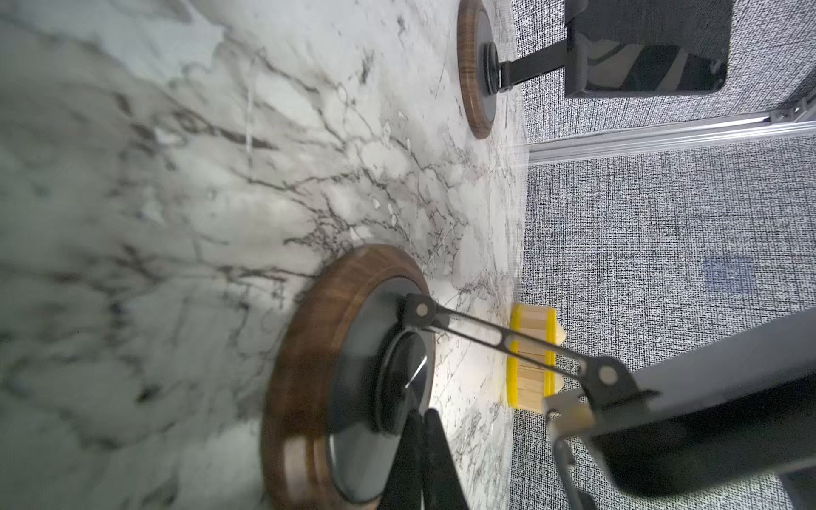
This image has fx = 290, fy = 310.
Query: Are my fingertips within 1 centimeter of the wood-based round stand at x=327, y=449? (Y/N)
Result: N
